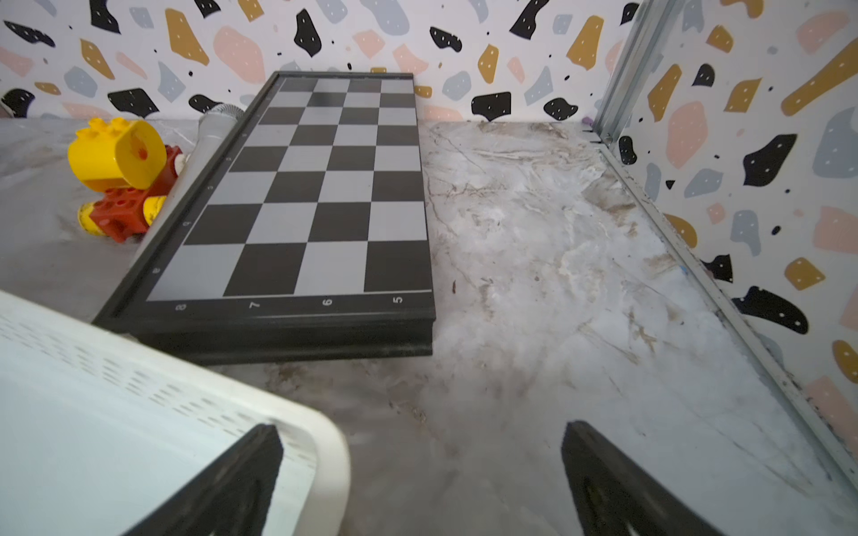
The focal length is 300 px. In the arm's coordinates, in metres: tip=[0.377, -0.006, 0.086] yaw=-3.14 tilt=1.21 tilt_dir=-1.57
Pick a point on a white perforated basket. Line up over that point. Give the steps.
White perforated basket: at (117, 419)
Spot straight below the gripper: (420, 483)
Gap right in the picture ~ -0.157 m
Gap up in the picture ~ 0.021 m
Picture right, in the arm's axes = (cos(yaw), sin(yaw)) = (cos(-3.14), sin(-3.14)) = (-1.000, -0.002)
Picture up, in the arm's axes = (-sin(yaw), cos(yaw)) = (0.002, -1.000)
Move = gap right * picture right + gap up * picture up = -0.157 * (-1.000, -0.002) + 0.021 * (0.002, -1.000) = (0.157, -0.021) m
Target = tip + move = (0.377, -0.006) + (0.157, -0.021) = (0.534, -0.027) m
Length of the move = sqrt(0.157**2 + (-0.021)**2) = 0.158 m
Lined up before the move (within 0.02 m)? 0.158 >= 0.02, so no
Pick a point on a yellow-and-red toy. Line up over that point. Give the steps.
Yellow-and-red toy: at (120, 159)
Spot straight below the gripper: (420, 483)
Gap right in the picture ~ -0.232 m
Gap up in the picture ~ 0.179 m
Picture right, in the arm's axes = (cos(yaw), sin(yaw)) = (cos(-3.14), sin(-3.14)) = (-1.000, -0.002)
Picture up, in the arm's axes = (-sin(yaw), cos(yaw)) = (0.002, -1.000)
Move = gap right * picture right + gap up * picture up = -0.232 * (-1.000, -0.002) + 0.179 * (0.002, -1.000) = (0.232, -0.179) m
Target = tip + move = (0.377, -0.006) + (0.232, -0.179) = (0.609, -0.185) m
Length of the move = sqrt(0.232**2 + (-0.179)**2) = 0.293 m
Lined up before the move (within 0.02 m)? 0.293 >= 0.02, so no
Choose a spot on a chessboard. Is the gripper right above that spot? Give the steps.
Chessboard: at (284, 265)
Spot straight below the gripper: (420, 483)
Gap right in the picture ~ -0.086 m
Gap up in the picture ~ 0.097 m
Picture right, in the arm's axes = (cos(yaw), sin(yaw)) = (cos(-3.14), sin(-3.14)) = (-1.000, -0.002)
Picture up, in the arm's axes = (-sin(yaw), cos(yaw)) = (0.002, -1.000)
Move = gap right * picture right + gap up * picture up = -0.086 * (-1.000, -0.002) + 0.097 * (0.002, -1.000) = (0.086, -0.097) m
Target = tip + move = (0.377, -0.006) + (0.086, -0.097) = (0.463, -0.103) m
Length of the move = sqrt(0.086**2 + (-0.097)**2) = 0.130 m
Lined up (within 0.02 m)? 0.130 >= 0.02, so no
